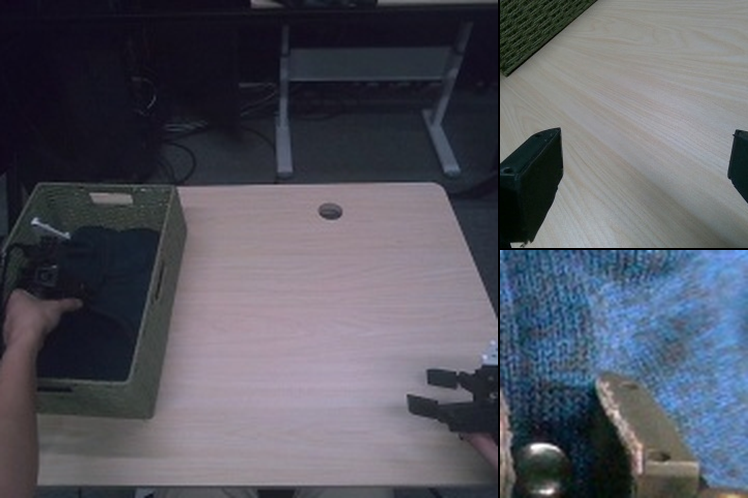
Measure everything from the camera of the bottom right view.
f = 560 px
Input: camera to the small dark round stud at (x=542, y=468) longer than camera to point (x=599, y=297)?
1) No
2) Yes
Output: 1) No
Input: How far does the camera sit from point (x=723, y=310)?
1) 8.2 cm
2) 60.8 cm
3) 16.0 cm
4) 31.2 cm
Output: 3) 16.0 cm
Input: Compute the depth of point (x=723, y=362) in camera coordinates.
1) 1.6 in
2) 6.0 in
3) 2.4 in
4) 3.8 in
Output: 2) 6.0 in
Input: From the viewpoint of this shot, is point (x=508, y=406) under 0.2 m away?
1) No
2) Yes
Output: 2) Yes
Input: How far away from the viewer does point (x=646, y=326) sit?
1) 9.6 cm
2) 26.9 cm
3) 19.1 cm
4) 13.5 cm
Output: 4) 13.5 cm
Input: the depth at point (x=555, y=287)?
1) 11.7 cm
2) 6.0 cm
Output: 1) 11.7 cm
